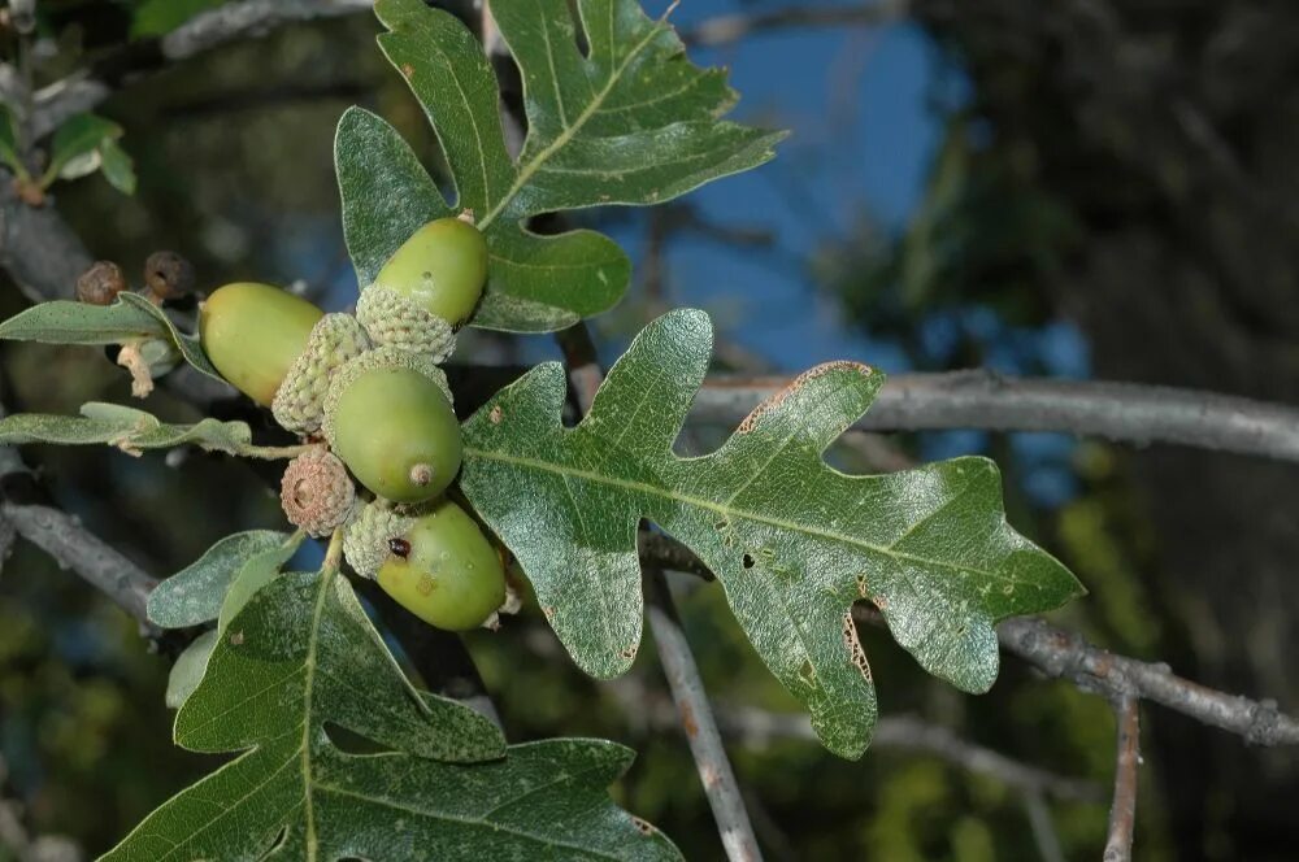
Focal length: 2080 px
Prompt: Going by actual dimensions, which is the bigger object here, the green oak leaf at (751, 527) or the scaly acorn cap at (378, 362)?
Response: the green oak leaf

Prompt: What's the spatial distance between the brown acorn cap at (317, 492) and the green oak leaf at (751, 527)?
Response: 4.8 centimeters

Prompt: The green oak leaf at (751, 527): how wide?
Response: 3.9 centimeters

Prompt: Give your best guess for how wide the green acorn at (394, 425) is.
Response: 1.3 centimeters

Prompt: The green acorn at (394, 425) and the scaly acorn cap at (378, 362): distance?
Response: 1.3 centimeters

